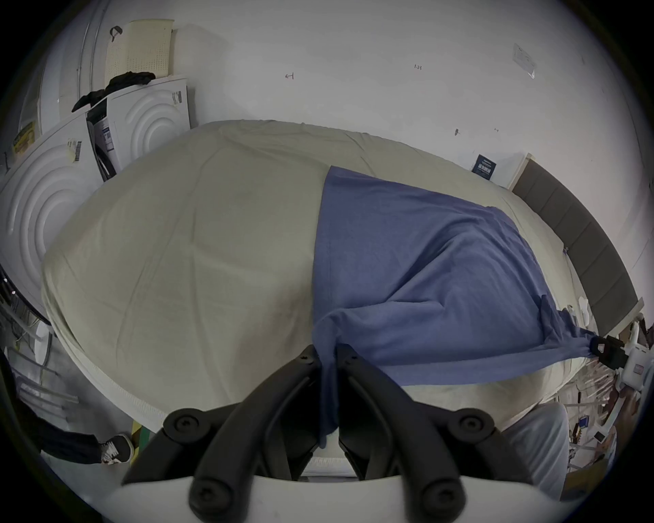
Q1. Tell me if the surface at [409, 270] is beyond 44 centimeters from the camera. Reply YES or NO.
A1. NO.

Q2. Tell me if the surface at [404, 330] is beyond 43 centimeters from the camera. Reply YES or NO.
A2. NO.

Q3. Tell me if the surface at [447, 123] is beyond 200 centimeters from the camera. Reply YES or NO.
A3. NO.

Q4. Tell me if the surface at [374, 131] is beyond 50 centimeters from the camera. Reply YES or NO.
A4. YES.

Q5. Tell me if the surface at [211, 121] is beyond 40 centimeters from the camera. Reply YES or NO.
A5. YES.

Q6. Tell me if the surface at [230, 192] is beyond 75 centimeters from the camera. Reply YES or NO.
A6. NO.

